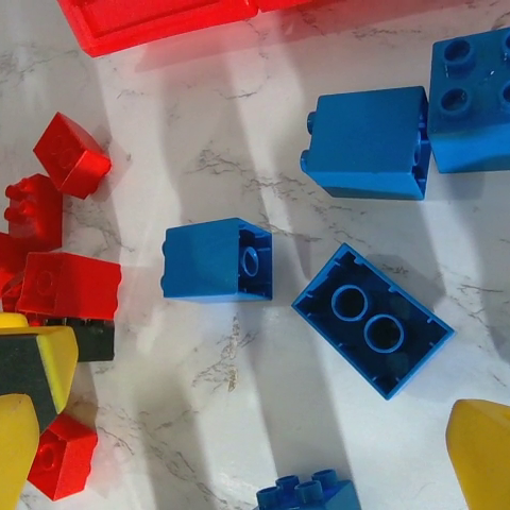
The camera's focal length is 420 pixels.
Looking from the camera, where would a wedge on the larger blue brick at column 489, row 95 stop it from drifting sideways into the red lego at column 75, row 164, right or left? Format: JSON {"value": "left"}
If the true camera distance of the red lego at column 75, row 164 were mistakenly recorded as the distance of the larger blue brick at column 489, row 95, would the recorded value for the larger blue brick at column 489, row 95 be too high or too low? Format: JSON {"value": "too high"}
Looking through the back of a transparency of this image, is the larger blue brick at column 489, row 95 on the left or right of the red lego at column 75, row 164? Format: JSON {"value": "left"}
